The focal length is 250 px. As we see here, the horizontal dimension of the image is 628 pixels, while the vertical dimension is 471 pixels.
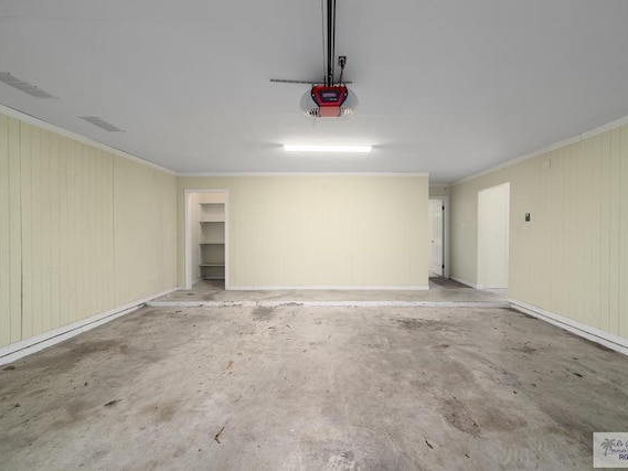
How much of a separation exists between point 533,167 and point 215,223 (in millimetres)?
7135

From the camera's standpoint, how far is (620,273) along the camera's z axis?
2.83m

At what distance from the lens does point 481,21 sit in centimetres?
151

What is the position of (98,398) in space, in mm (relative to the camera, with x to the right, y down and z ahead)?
(-1782, 1357, 2162)

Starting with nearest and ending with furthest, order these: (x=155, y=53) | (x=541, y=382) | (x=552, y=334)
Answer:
(x=155, y=53), (x=541, y=382), (x=552, y=334)

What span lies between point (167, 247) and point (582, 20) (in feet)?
21.2

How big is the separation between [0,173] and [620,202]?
6845mm

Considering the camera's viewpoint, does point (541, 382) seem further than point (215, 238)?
No

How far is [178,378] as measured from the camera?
2422mm

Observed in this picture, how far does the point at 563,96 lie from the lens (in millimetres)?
2315

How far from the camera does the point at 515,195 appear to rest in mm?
4450

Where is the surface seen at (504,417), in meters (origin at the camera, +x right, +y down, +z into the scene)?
(1.42, 1.35, 1.83)

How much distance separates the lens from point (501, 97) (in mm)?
2353

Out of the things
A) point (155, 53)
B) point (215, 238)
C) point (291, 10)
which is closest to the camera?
point (291, 10)

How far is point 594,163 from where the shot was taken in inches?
123

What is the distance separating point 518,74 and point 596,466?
9.00 feet

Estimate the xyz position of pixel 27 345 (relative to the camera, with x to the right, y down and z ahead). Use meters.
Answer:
(-3.20, 1.23, 2.94)

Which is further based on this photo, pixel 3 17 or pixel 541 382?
pixel 541 382

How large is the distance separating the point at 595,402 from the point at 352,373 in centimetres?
197

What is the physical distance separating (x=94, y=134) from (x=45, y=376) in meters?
2.93

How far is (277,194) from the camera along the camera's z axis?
577cm

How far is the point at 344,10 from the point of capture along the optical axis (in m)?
1.46
